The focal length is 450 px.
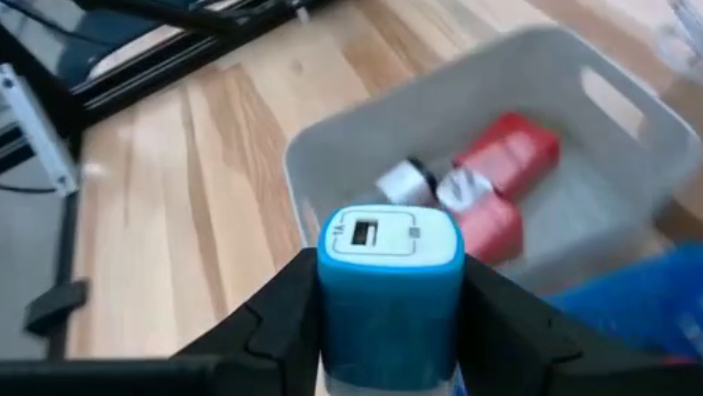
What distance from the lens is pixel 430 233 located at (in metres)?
0.090

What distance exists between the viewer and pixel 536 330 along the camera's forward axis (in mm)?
68

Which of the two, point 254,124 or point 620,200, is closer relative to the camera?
point 620,200

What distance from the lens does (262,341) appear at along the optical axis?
6.3 centimetres

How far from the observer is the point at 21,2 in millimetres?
515

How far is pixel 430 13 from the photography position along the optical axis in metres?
0.474

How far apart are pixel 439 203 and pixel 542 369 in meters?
0.258

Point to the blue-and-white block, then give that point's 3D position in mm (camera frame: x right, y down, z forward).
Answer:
(392, 300), at (8, 19, 84)

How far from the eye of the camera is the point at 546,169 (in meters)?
0.299

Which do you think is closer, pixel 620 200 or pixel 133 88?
pixel 620 200

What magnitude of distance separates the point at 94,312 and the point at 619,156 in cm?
41.4

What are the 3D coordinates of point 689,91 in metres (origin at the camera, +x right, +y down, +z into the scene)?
(0.208, -0.065, 0.275)

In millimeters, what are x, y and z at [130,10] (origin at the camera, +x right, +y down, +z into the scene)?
(-245, -207, 484)

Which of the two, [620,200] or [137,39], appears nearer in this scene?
[620,200]

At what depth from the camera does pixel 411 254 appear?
85mm

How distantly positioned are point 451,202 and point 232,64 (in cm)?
37.7

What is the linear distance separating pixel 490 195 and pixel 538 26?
4.48 inches

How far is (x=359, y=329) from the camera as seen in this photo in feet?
0.286
